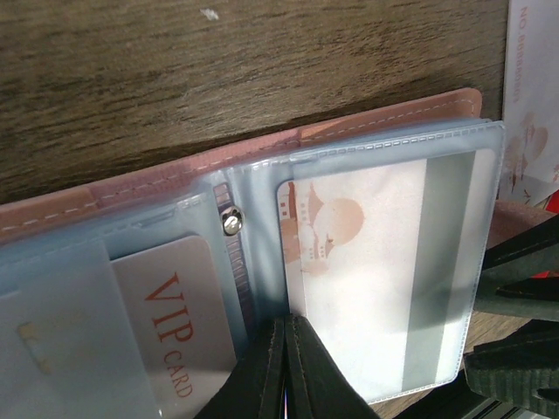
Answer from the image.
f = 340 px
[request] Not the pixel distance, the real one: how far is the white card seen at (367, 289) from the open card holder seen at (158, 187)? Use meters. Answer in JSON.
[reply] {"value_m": 0.060}
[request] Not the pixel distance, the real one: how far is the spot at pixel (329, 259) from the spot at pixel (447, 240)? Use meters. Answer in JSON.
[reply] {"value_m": 0.033}
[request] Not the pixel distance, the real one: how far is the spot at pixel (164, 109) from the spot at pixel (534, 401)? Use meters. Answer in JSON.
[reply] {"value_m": 0.111}
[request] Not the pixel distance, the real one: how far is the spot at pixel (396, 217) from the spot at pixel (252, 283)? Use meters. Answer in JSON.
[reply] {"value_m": 0.039}
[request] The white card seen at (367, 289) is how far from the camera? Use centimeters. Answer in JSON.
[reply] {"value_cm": 9.2}
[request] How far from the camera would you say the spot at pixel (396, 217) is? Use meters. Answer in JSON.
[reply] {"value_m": 0.084}
